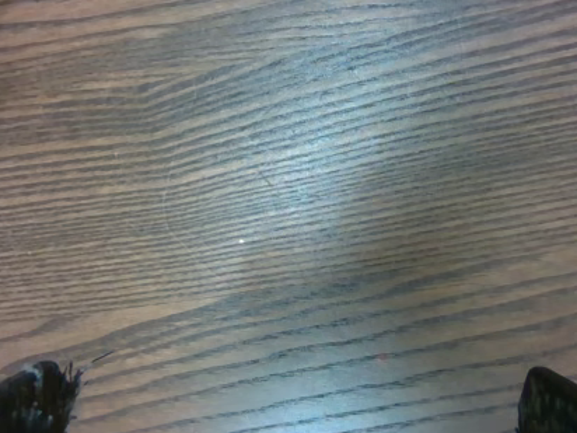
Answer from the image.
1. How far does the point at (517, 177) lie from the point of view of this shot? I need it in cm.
The camera is separated from the point at (517, 177) by 16.8 cm.
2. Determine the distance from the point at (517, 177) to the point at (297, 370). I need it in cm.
The actual distance between the point at (517, 177) and the point at (297, 370) is close to 11.6 cm.
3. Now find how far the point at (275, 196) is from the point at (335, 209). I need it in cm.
From the point at (335, 209) to the point at (275, 196) it is 2.5 cm.
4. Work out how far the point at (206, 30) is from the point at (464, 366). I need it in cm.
The direct distance between the point at (206, 30) and the point at (464, 366) works out to 16.8 cm.
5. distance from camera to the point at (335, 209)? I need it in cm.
The point at (335, 209) is at a depth of 18.0 cm.
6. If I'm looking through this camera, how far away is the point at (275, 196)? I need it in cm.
The camera sees the point at (275, 196) at a depth of 18.3 cm.
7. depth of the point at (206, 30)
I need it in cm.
The camera is separated from the point at (206, 30) by 18.1 cm.
